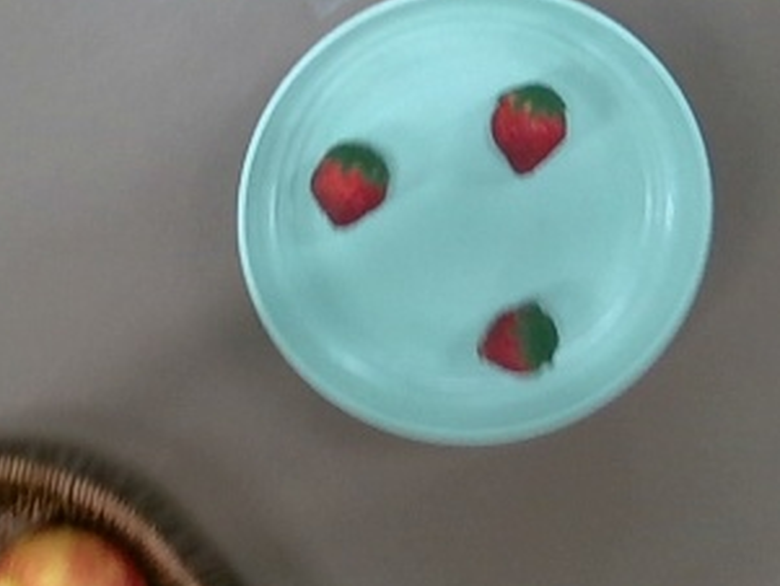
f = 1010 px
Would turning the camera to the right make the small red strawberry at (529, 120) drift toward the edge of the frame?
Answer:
No.
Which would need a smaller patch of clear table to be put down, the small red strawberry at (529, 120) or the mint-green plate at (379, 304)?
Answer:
The small red strawberry.
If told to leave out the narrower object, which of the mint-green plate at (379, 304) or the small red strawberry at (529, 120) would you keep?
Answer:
The mint-green plate.
